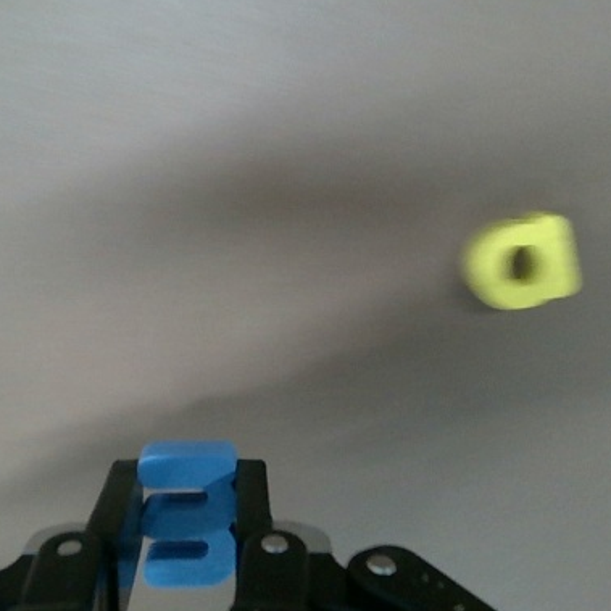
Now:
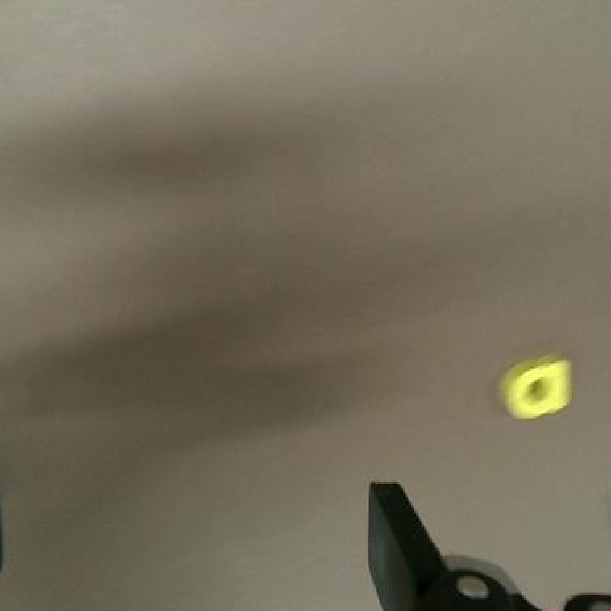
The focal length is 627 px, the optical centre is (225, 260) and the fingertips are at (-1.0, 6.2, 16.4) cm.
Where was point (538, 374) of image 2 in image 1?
[518, 241]
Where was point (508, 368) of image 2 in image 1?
[468, 234]
